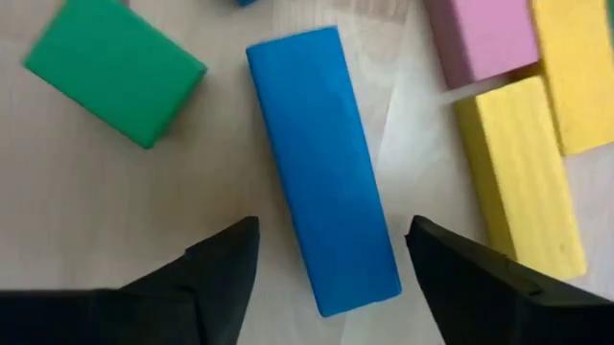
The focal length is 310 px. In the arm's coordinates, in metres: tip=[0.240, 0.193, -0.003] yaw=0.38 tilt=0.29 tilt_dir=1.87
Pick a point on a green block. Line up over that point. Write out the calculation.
Green block: at (116, 71)
Spot straight below the gripper: (338, 227)
Gap right in the image ≈ -0.066 m
Gap up in the image ≈ 0.050 m
Image right, in the arm's axes = (cos(yaw), sin(yaw)) = (cos(0.38), sin(0.38)) = (0.929, 0.371)
Image up, in the arm's axes = (-sin(yaw), cos(yaw)) = (-0.371, 0.929)
Move = gap right × image right + gap up × image up = -0.066 × (0.929, 0.371) + 0.050 × (-0.371, 0.929) = (-0.080, 0.022) m
Goal = tip + move = (0.240, 0.193) + (-0.080, 0.022) = (0.160, 0.215) m
Distance to move = √((-0.080)² + 0.022²) = 0.083 m
Lined up before the move (within 0.02 m)? 0.083 ≥ 0.02, so no
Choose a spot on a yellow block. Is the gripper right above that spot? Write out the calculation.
Yellow block: at (523, 177)
Spot straight below the gripper: (338, 227)
Gap right in the image ≈ 0.062 m
Gap up in the image ≈ 0.017 m
Image right, in the arm's axes = (cos(yaw), sin(yaw)) = (cos(0.38), sin(0.38)) = (0.929, 0.371)
Image up, in the arm's axes = (-sin(yaw), cos(yaw)) = (-0.371, 0.929)
Move = gap right × image right + gap up × image up = 0.062 × (0.929, 0.371) + 0.017 × (-0.371, 0.929) = (0.051, 0.039) m
Goal = tip + move = (0.240, 0.193) + (0.051, 0.039) = (0.291, 0.232) m
Distance to move = √(0.051² + 0.039²) = 0.064 m
Lined up (within 0.02 m)? 0.064 ≥ 0.02, so no
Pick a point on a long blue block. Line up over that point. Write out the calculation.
Long blue block: at (321, 163)
Spot straight below the gripper: (338, 227)
Gap right in the image ≈ -0.007 m
Gap up in the image ≈ 0.023 m
Image right, in the arm's axes = (cos(yaw), sin(yaw)) = (cos(0.38), sin(0.38)) = (0.929, 0.371)
Image up, in the arm's axes = (-sin(yaw), cos(yaw)) = (-0.371, 0.929)
Move = gap right × image right + gap up × image up = -0.007 × (0.929, 0.371) + 0.023 × (-0.371, 0.929) = (-0.015, 0.019) m
Goal = tip + move = (0.240, 0.193) + (-0.015, 0.019) = (0.225, 0.212) m
Distance to move = √((-0.015)² + 0.019²) = 0.024 m
Lined up before the move (within 0.02 m)? 0.024 ≥ 0.02, so no
